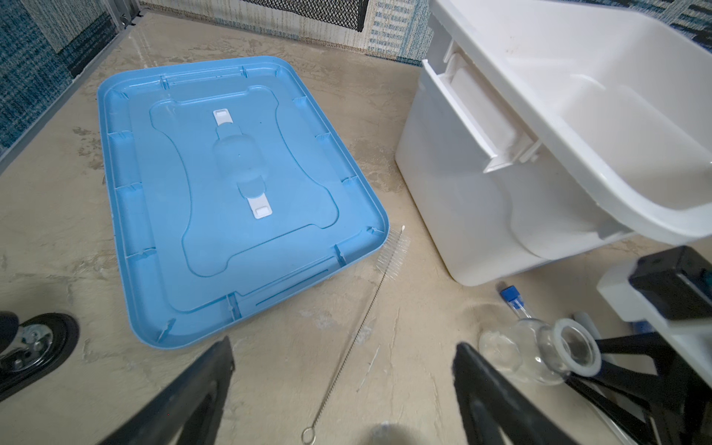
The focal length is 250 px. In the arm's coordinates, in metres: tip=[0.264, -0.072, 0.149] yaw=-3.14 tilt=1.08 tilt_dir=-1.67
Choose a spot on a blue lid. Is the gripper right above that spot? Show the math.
Blue lid: pixel (248, 209)
Spot straight below the gripper: (309, 380)
Offset right in the picture ~ -0.075 m
Offset up in the picture ~ 0.144 m
Picture right, in the arm's axes = (cos(yaw), sin(yaw)) = (cos(-3.14), sin(-3.14)) = (-1.000, -0.002)
Picture up, in the arm's axes = (-sin(yaw), cos(yaw)) = (0.002, -1.000)
Move = offset right * picture right + offset up * picture up = -0.075 * (-1.000, -0.002) + 0.144 * (0.002, -1.000) = (0.075, -0.144) m
New position = tip + move = (0.264, -0.072) + (0.075, -0.144) = (0.339, -0.216) m
Length of the move = sqrt(0.075**2 + (-0.144)**2) = 0.162 m
Lined up (within 0.02 m)? 0.162 >= 0.02, so no
